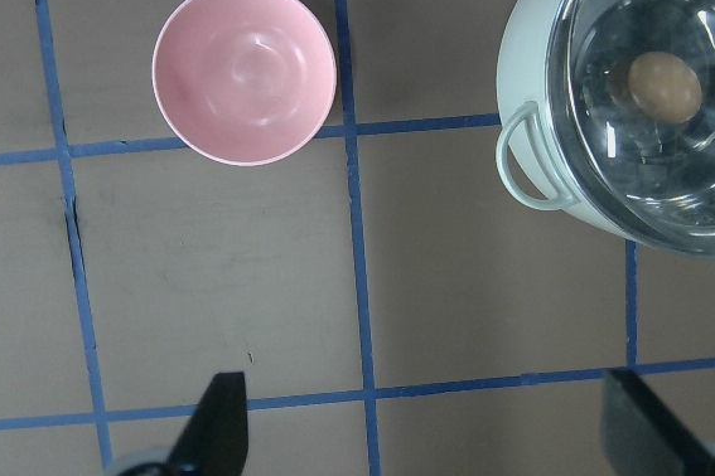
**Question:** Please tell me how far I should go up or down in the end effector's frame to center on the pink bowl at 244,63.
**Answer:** up 4.5 inches

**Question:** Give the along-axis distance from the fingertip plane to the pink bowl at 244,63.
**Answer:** 12.7 inches

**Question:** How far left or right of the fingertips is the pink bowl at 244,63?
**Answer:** left 4.7 inches

